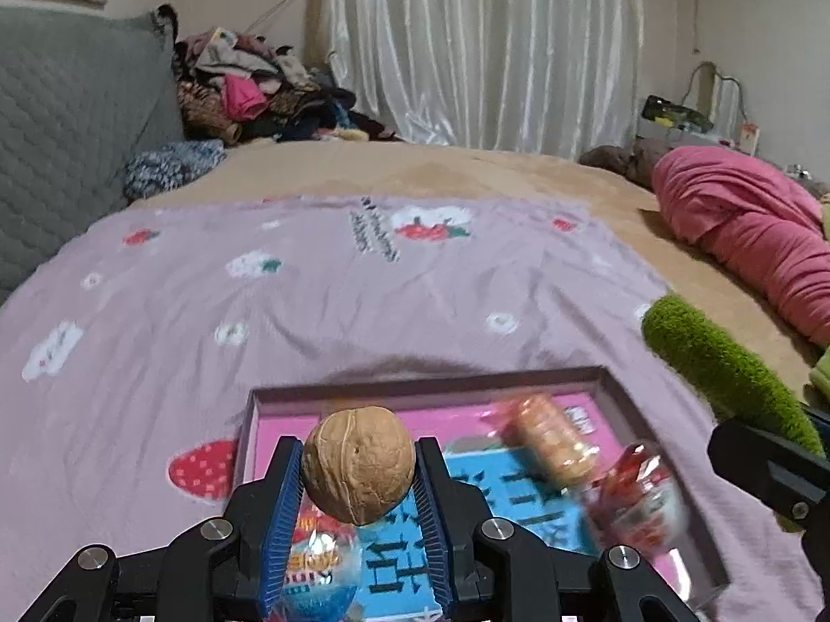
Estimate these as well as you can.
Operator: The grey quilted headboard located at [59, 105] remains still. In the picture, must the round walnut travel down or up to get to it?
Robot: up
Operator: Which way, left or right, should the grey quilted headboard located at [59, 105] be dragged across the image to reach the round walnut?
Robot: right
Operator: i need to know: does the round walnut go farther from the camera or closer to the camera when it's moved to the grey quilted headboard located at [59, 105]?
Robot: farther
Operator: Estimate the width of the round walnut: is it below 5 cm? Reply YES or NO.
Robot: YES
